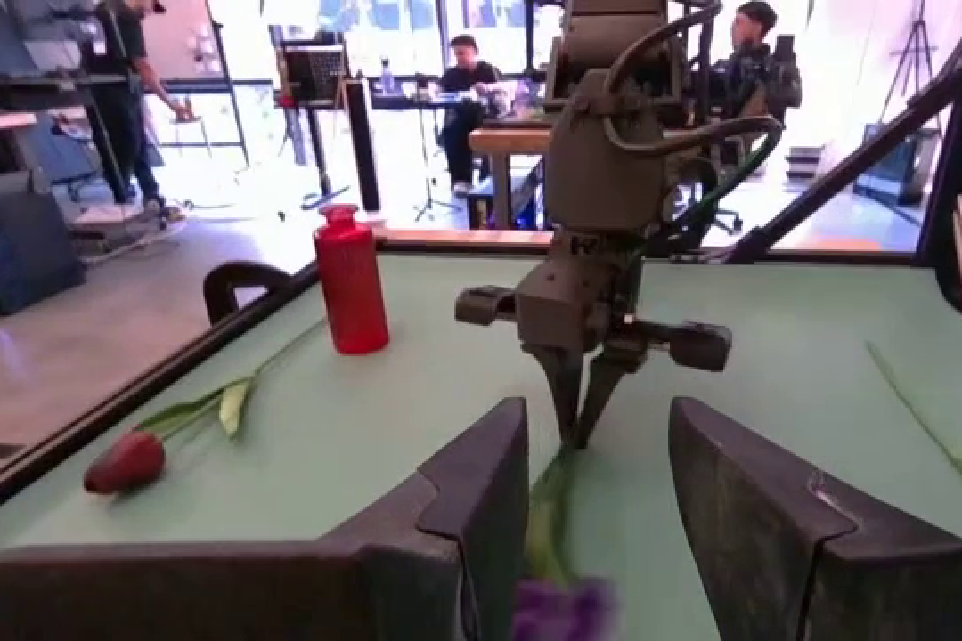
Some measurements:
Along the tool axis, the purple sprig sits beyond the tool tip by 3.1 in.
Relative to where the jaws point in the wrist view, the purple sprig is 5.1 in down.
